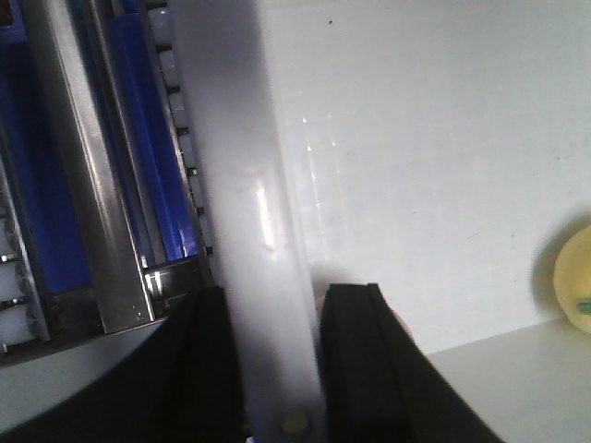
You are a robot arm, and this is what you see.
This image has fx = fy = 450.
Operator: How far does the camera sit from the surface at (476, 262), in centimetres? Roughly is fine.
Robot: 33 cm
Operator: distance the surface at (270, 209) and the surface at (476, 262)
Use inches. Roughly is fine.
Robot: 12 in
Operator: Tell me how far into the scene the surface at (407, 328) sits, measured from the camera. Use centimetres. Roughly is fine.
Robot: 29 cm
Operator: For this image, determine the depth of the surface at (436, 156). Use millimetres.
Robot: 329 mm
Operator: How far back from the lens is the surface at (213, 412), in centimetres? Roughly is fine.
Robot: 8 cm
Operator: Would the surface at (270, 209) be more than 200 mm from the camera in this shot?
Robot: nope
